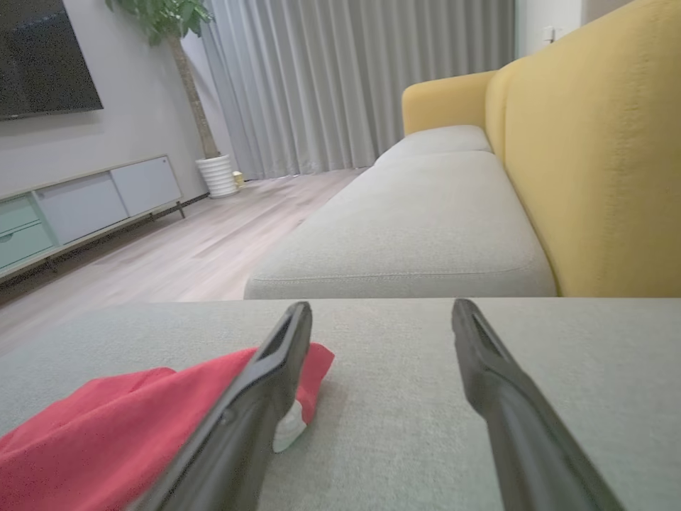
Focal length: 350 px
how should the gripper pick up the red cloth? pinch a raised fold of it gently between the fingers and lift slowly so it doesn't snag.
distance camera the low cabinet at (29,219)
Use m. 1.97
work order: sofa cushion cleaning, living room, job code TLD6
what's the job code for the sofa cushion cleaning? the job code is TLD6.
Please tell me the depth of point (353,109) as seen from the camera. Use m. 3.64
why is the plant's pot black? it isn't, the pot is white.
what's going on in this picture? a gripper is hovering over a grey cushioned seat with some red fabric on it, in a living room with a sofa, a plant, curtains and a low cabinet.
